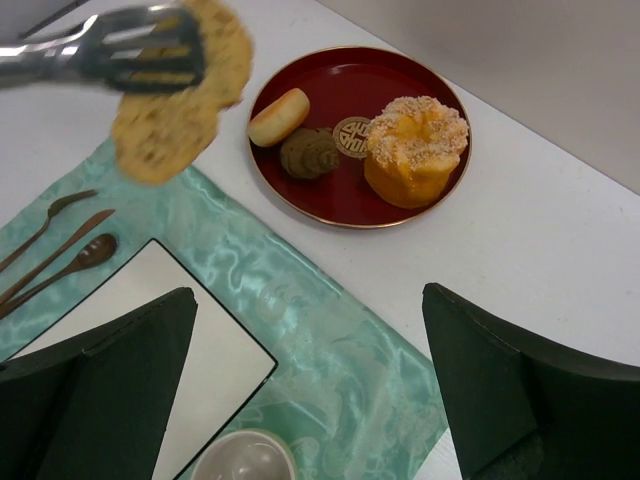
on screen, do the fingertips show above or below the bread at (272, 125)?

below

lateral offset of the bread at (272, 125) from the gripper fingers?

left 52 millimetres

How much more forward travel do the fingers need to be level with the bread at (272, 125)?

about 332 millimetres

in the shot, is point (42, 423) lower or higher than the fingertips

lower

